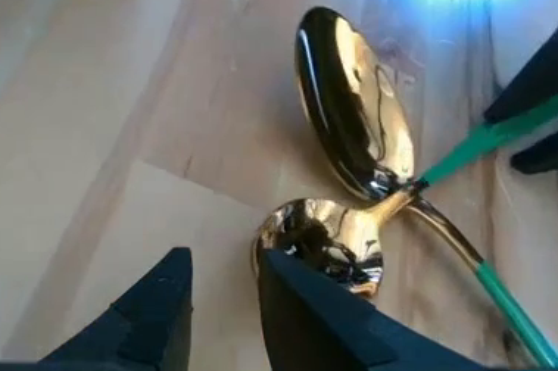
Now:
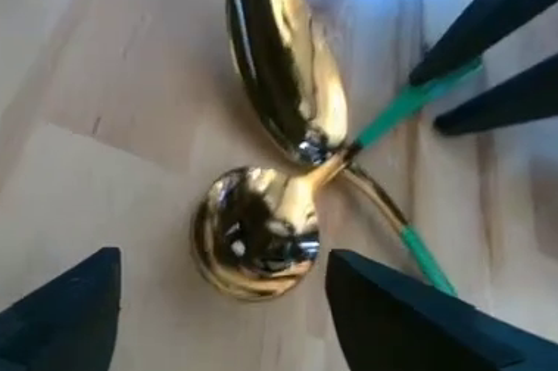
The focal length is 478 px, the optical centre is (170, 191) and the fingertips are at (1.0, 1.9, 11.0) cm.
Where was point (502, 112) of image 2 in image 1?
out of view
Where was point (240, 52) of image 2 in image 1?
[311, 99]
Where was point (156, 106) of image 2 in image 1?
[238, 149]
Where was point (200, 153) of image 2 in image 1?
[280, 192]
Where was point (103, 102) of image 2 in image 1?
[194, 147]
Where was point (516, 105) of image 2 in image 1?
out of view
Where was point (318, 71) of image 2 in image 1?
[385, 116]
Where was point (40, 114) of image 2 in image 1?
[140, 156]
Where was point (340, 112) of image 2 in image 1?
[408, 153]
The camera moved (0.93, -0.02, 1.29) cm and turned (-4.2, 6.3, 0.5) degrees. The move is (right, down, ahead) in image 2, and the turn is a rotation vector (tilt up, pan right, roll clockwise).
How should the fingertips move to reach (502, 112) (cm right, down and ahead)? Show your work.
In image 1: out of view, so can't triangulate
Estimated depth ≈ 16.5 cm
Right of the camera ≈ 11.6 cm
Down from the camera ≈ -2.8 cm
Offset = (right, down, depth) − fingertips = (11.6, -2.8, 16.5) − (1.0, 1.9, 11.0) = (10.6, -4.7, 5.5) cm
Would the fingertips close on that exact spot? no
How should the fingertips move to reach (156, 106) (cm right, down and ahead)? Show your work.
In image 1: (238, 149)
Lens distortion: small
With the camera's turn undone = (238, 149) rotated by (4.2, -6.3, -0.5) degrees = (185, 114)
Parallax in x = 185 − 156 = 29 px
Pixels from centre = 185 − 170 = 15 px
Depth = (focal length × move right − pixels from centre × move ahead) / parallax = (478 × 0.93 − 15 × 1.29) / 29 = (444.54 − 19.35) / 29 = 425.19 / 29 = 14.7 cm
Right of the camera = (x − centre x) × depth / focal length = (156 − 170) × 14.7 / 478 = -0.4 cm
Down from the camera = (y − centre y) × depth / focal length = (106 − 191) × 14.7 / 478 = -2.6 cm
Offset = (right, down, depth) − fingertips = (-0.4, -2.6, 14.7) − (1.0, 1.9, 11.0) = (-1.4, -4.5, 3.7) cm
Would the fingertips close on that exact spot? no
